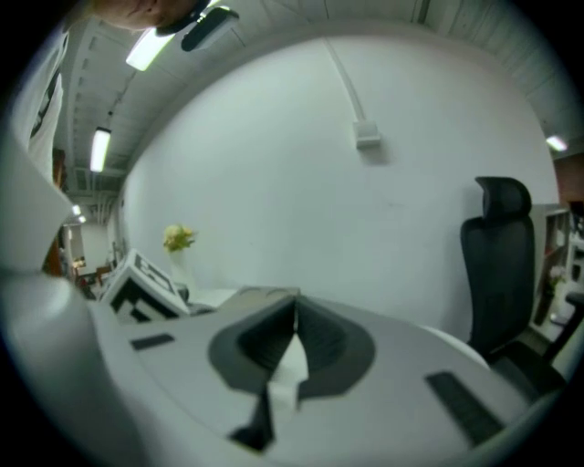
**Question:** Which sits further from the lens, the surface at x=183, y=123 or the surface at x=415, y=276? Use a full sentence.
**Answer:** Between the surface at x=415, y=276 and the surface at x=183, y=123, the object deeper in the scene is the surface at x=183, y=123.

**Question:** Which sits further from the lens, the surface at x=363, y=124 or the surface at x=179, y=216? Use a full sentence.
**Answer:** Between the surface at x=179, y=216 and the surface at x=363, y=124, the object deeper in the scene is the surface at x=179, y=216.

**Question:** Which sits further from the lens, the surface at x=404, y=174 or the surface at x=201, y=260? Use a full sentence.
**Answer:** Between the surface at x=201, y=260 and the surface at x=404, y=174, the object deeper in the scene is the surface at x=201, y=260.

**Question:** Estimate depth: the surface at x=203, y=225. (in centimetres) A rough figure will do. Use a full sentence.
**Answer:** From where the picture was taken, the surface at x=203, y=225 is about 69 centimeters away.

**Question:** Could you tell me how far apart the surface at x=201, y=260 and the surface at x=363, y=124 really are (centimetres)? A rough figure will do. Use a full sentence.
**Answer:** The vector from the surface at x=201, y=260 to the surface at x=363, y=124 has a length of 102 centimeters.

**Question:** Measure how far the surface at x=404, y=174 and the surface at x=415, y=276 are from each other. (in centimetres) A rough figure will do. Use a full sentence.
**Answer:** The straight-line distance between the surface at x=404, y=174 and the surface at x=415, y=276 is 37 centimeters.

